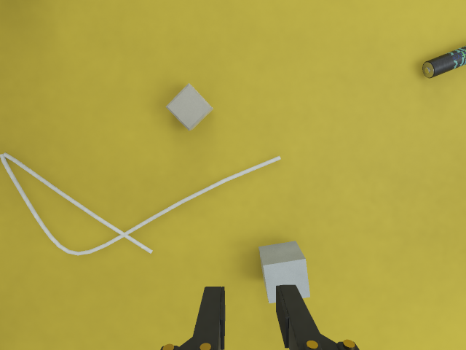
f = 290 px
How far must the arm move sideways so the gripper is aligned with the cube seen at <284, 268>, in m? right 0.033 m
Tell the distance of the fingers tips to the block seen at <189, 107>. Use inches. around 5.6 in
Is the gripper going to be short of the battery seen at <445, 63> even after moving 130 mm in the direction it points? no
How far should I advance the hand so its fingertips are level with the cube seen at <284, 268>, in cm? around 6.9 cm
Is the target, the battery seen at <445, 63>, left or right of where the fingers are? right
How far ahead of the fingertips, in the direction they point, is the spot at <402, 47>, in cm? around 10.0 cm
